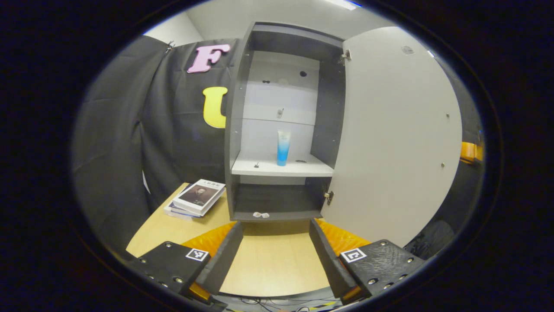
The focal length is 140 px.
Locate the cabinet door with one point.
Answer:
(398,138)

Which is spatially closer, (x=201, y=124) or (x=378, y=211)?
(x=378, y=211)

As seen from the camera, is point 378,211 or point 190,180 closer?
point 378,211

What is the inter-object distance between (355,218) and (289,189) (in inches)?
17.05

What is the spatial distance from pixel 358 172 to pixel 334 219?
228mm

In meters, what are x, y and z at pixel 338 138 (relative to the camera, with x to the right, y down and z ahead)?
(0.242, -0.091, 0.497)

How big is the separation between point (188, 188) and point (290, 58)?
104.3cm

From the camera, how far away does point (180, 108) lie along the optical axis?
77.7 centimetres

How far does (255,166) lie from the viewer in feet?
1.603

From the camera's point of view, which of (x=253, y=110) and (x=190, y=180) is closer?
(x=253, y=110)

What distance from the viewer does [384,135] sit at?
0.266m

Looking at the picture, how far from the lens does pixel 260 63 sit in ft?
1.945

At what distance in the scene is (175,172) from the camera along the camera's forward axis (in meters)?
0.870

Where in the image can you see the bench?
(268, 264)

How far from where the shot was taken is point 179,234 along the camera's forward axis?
421mm

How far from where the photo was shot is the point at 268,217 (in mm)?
492

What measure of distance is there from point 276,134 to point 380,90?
0.558m

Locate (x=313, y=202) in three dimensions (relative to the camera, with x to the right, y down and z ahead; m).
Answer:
(0.179, 0.239, 0.622)

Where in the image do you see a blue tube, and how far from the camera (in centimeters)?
(283, 147), 50.7 centimeters

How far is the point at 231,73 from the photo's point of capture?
0.817m
